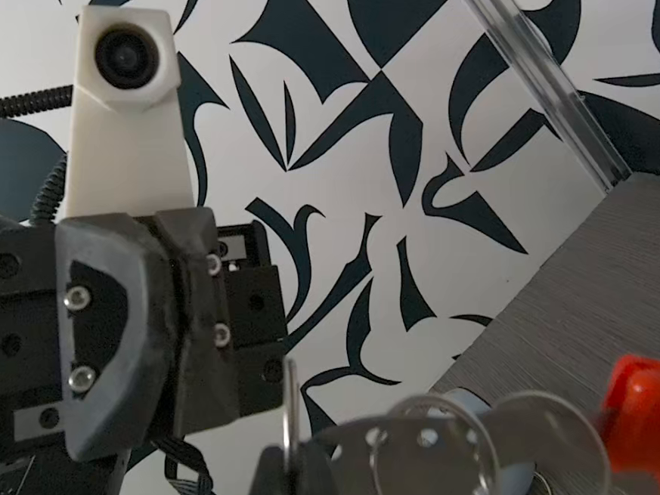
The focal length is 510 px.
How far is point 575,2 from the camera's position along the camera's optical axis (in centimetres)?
51.7

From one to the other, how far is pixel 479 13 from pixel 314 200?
29.7 centimetres

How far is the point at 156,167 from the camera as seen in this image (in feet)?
0.560

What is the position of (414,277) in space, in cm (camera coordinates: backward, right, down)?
(-68.1, 10.7, 3.3)

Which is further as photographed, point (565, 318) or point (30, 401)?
point (565, 318)

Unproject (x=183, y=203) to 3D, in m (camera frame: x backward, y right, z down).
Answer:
(-0.173, -0.052, -0.015)

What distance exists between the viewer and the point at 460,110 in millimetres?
641

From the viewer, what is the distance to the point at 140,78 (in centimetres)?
17.1

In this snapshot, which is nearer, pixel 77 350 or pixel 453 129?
pixel 77 350

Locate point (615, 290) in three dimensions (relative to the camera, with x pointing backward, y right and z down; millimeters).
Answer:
(-537, 285, 37)

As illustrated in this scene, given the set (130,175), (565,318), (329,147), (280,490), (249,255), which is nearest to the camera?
(280,490)

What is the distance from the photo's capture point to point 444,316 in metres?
0.704

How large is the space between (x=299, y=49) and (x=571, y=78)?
0.340m

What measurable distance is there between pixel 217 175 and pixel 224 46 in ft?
0.463

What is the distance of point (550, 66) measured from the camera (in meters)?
0.624

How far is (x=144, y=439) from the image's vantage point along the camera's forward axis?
5.23 inches

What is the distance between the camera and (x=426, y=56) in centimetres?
61.3

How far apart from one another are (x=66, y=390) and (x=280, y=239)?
0.486 metres

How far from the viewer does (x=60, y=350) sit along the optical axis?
0.151 meters

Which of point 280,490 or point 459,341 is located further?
point 459,341

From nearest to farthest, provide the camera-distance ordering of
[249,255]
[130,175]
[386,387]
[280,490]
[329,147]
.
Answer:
[280,490], [130,175], [249,255], [329,147], [386,387]

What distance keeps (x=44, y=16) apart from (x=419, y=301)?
54.8 cm

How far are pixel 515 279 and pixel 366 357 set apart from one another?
0.225 m
